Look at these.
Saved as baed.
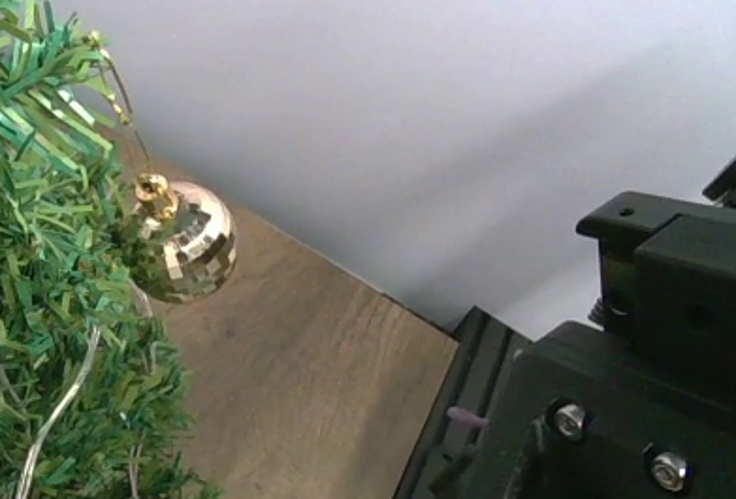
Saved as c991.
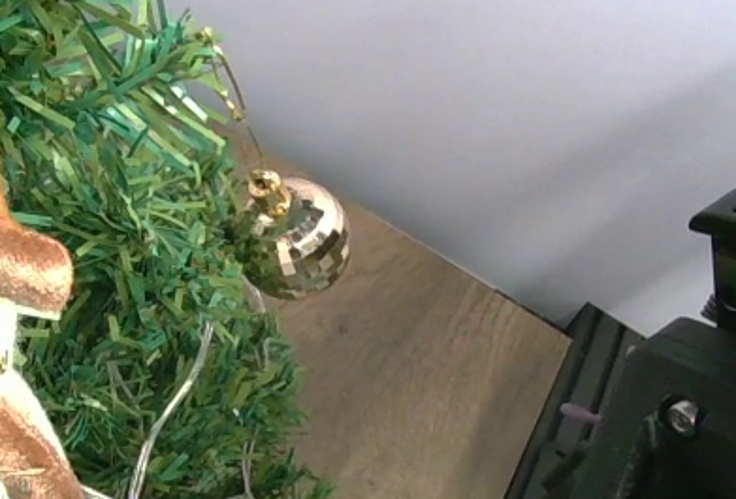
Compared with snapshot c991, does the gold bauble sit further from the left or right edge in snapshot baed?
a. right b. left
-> a
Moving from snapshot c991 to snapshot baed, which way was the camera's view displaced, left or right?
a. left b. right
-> b
